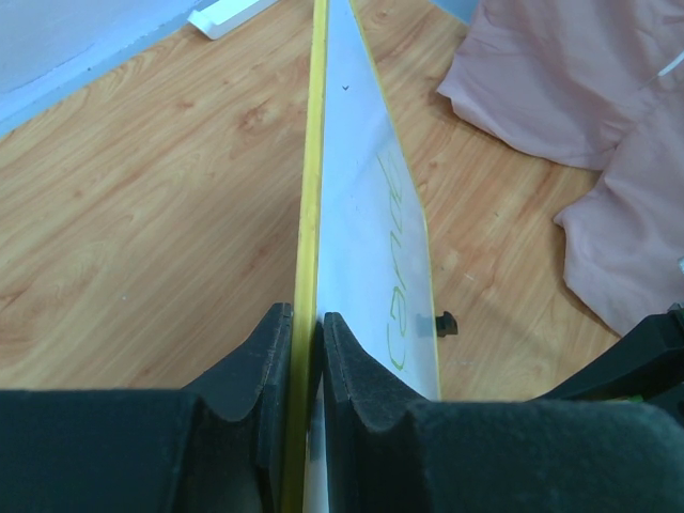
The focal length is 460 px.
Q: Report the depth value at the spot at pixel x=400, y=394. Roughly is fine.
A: 8 cm.
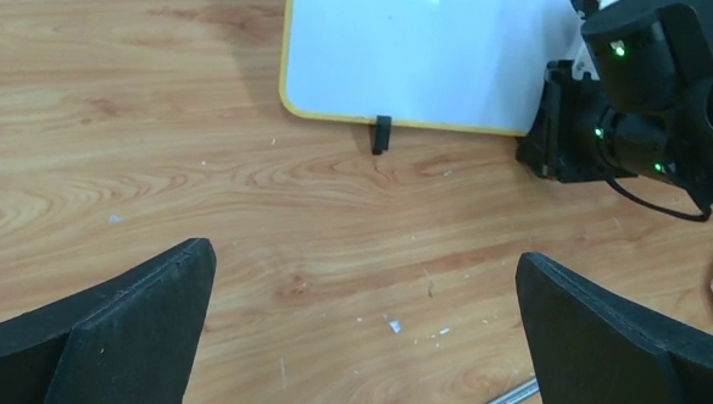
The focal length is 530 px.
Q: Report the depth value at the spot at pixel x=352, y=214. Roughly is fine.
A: 46 cm.
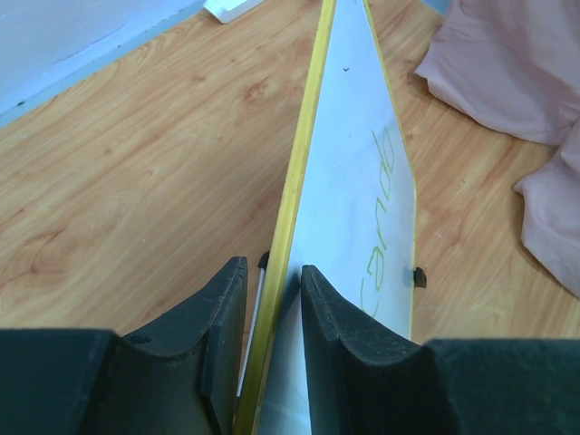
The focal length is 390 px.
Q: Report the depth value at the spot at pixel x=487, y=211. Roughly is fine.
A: 49 cm.
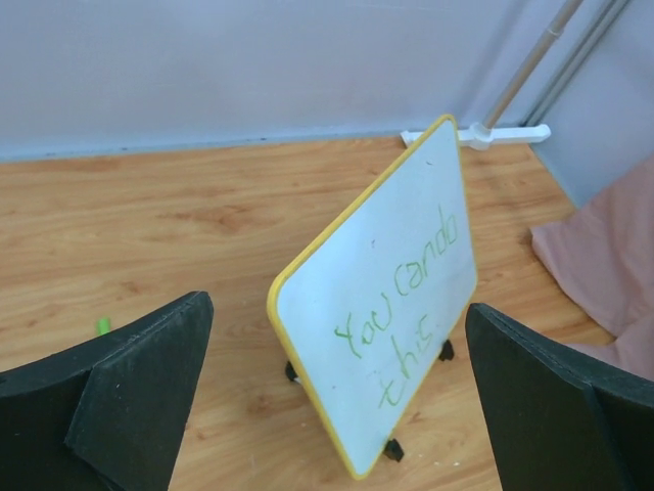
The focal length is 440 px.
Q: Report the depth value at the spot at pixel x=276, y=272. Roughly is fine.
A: 63 cm.
